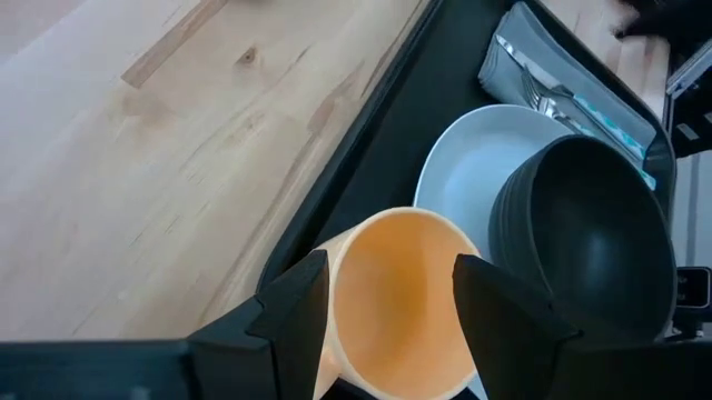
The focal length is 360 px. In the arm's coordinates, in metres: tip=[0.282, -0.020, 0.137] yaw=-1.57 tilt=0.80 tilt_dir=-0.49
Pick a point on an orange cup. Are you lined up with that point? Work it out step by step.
Orange cup: pixel (402, 300)
Going straight down, the gripper lands at: (279, 299)
Error right in the picture ≈ 0.073 m
Error up in the picture ≈ -0.001 m
Picture right, in the arm's axes = (cos(yaw), sin(yaw)) = (cos(-1.57), sin(-1.57)) = (0.001, -1.000)
Picture up, in the arm's axes = (-sin(yaw), cos(yaw)) = (1.000, 0.001)
Move = error right · picture right + error up · picture up = 0.073 · (0.001, -1.000) + (-0.001) · (1.000, 0.001) = (-0.001, -0.073) m
New position = tip + move = (0.282, -0.020) + (-0.001, -0.073) = (0.281, -0.093) m
Length of the move = √((-0.001)² + (-0.073)²) = 0.073 m
Lined up (within 0.02 m)? 0.073 ≥ 0.02, so no
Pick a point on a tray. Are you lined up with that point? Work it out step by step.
Tray: pixel (373, 161)
Going straight down, the gripper lands at: (279, 299)
Error right in the picture ≈ 0.063 m
Error up in the picture ≈ 0.105 m
Picture right, in the arm's axes = (cos(yaw), sin(yaw)) = (cos(-1.57), sin(-1.57)) = (0.001, -1.000)
Picture up, in the arm's axes = (-sin(yaw), cos(yaw)) = (1.000, 0.001)
Move = error right · picture right + error up · picture up = 0.063 · (0.001, -1.000) + 0.105 · (1.000, 0.001) = (0.105, -0.063) m
New position = tip + move = (0.282, -0.020) + (0.105, -0.063) = (0.387, -0.083) m
Length of the move = √(0.105² + (-0.063)²) = 0.122 m
Lined up (within 0.02 m)? 0.122 ≥ 0.02, so no
